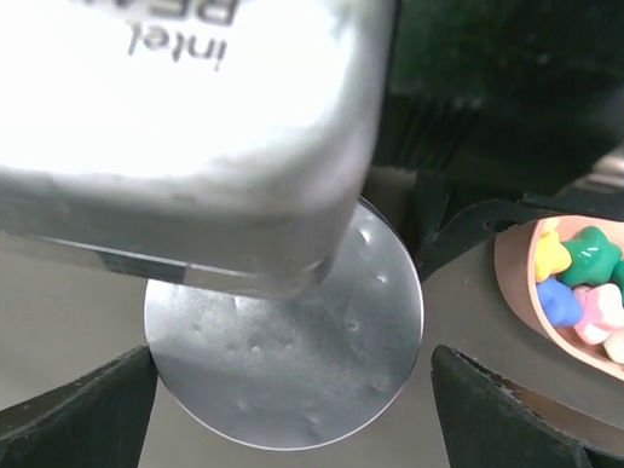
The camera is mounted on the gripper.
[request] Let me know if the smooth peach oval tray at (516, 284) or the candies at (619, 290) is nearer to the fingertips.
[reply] The smooth peach oval tray.
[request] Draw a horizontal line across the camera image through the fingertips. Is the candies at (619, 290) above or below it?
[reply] Above.
